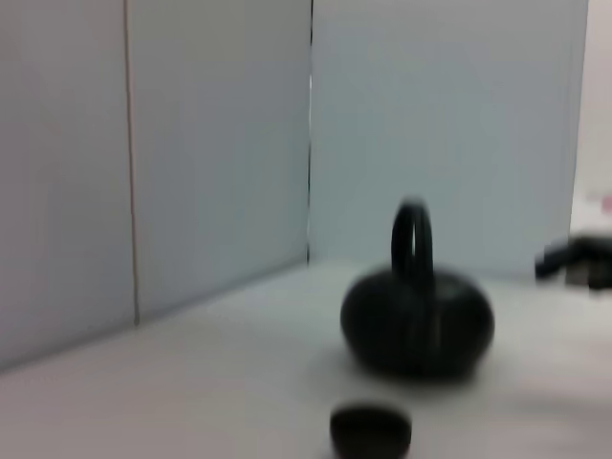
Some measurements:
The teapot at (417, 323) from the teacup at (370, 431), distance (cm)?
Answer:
10.3 centimetres
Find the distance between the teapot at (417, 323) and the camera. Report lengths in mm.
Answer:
451 millimetres
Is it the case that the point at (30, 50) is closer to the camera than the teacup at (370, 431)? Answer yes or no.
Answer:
no
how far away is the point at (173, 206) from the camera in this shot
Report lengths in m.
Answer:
0.686 metres
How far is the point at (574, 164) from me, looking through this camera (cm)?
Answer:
80.5 centimetres
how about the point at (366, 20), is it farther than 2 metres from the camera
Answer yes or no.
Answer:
no
